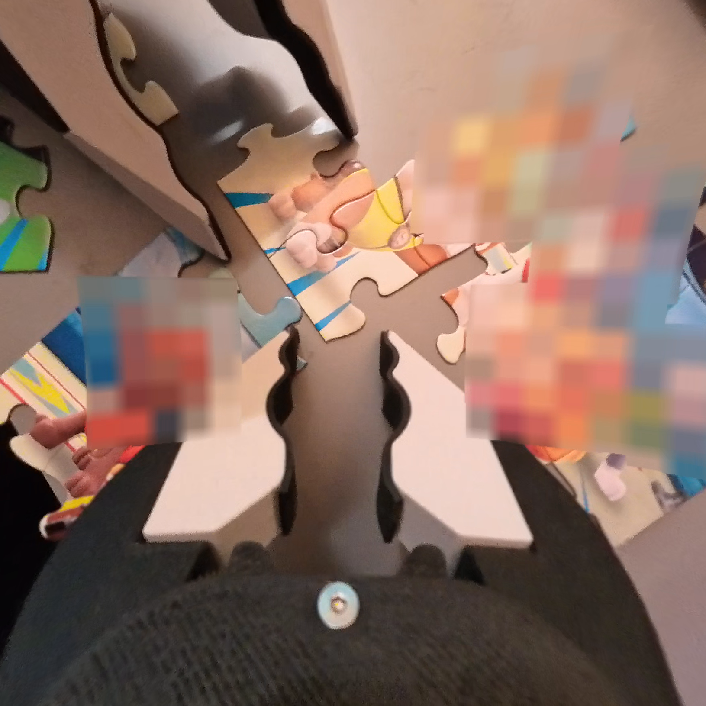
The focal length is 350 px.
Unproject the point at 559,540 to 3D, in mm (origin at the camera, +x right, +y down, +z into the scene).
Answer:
(37, 34, 63)

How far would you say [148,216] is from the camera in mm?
158

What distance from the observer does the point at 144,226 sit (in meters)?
0.157

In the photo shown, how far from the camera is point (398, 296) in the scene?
0.160 metres

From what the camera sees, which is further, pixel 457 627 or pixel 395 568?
pixel 395 568

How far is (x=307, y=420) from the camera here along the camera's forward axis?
15.3cm

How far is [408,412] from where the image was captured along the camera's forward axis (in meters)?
0.091

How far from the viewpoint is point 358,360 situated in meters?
0.156

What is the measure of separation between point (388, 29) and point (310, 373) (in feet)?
0.545

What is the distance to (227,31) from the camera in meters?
0.167

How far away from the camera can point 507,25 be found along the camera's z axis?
0.566ft

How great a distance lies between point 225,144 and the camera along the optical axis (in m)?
0.162

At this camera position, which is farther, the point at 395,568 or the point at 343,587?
the point at 395,568

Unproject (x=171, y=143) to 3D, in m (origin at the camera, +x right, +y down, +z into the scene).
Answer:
(-0.084, -0.096, 0.161)

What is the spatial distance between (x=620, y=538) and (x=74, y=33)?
0.851 ft

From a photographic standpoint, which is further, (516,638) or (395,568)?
(395,568)

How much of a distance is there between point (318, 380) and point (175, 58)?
0.539ft

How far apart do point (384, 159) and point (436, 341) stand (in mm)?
88

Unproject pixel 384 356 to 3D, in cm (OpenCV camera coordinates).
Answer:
(1.1, 0.1, 12.5)

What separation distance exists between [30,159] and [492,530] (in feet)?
0.758
